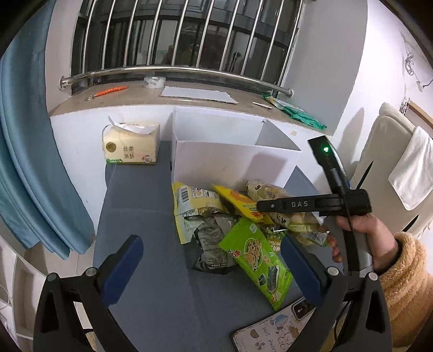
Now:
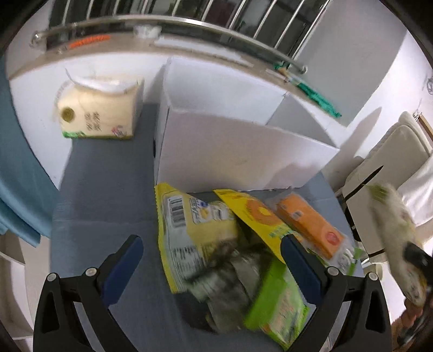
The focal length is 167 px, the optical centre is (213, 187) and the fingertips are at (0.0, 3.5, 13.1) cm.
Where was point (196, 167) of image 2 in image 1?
[196, 173]
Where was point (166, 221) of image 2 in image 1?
[178, 200]
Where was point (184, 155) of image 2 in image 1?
[187, 166]
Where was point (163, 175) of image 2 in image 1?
[176, 180]
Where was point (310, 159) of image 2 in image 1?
[279, 161]
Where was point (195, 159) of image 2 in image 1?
[194, 168]
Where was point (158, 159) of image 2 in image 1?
[173, 171]
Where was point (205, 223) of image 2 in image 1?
[199, 197]
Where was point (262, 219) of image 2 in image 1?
[240, 199]
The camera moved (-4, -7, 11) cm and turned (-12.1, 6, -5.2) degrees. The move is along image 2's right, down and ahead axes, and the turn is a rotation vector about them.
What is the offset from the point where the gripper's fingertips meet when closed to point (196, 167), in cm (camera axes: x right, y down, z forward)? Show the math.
Match in image 1: (196, 173)
Lens distortion: small
With the camera's turn undone = (196, 173) rotated by (12.1, -6, 5.2) degrees = (180, 133)
Disparity in y = 133 − 167 = -34 px
Pixels from centre = 133 − 187 = -54 px
Depth = (focal length × move down − pixels from centre × move ahead) / disparity = (167 × (-7) − (-54) × 11) / (-34) = (-1169 − (-594)) / (-34) = -575 / (-34) = 16.9 cm
Right of the camera = (x − centre x) × depth / focal length = (196 − 213) × 16.9 / 167 = -1.7 cm
Down from the camera = (y − centre y) × depth / focal length = (167 − 187) × 16.9 / 167 = -2.0 cm
From the fingertips = (right, down, depth) − fingertips = (-1.7, -2.0, 16.9) − (0.0, 3.5, 13.1) = (-1.7, -5.5, 3.8) cm
Between the fingers? no
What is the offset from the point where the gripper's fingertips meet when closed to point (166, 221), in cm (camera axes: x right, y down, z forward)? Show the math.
Match in image 1: (178, 200)
Lens distortion: small
With the camera's turn undone = (178, 200) rotated by (12.1, -6, 5.2) degrees = (159, 160)
Disparity in y = 160 − 221 = -61 px
Pixels from centre = 160 − 187 = -27 px
Depth = (focal length × move down − pixels from centre × move ahead) / disparity = (167 × (-7) − (-27) × 11) / (-61) = (-1169 − (-297)) / (-61) = -872 / (-61) = 14.3 cm
Right of the camera ≈ -4.2 cm
Down from the camera ≈ 3.1 cm
From the fingertips = (right, down, depth) − fingertips = (-4.2, 3.1, 14.3) − (0.0, 3.5, 13.1) = (-4.2, -0.4, 1.2) cm
Between the fingers? maybe
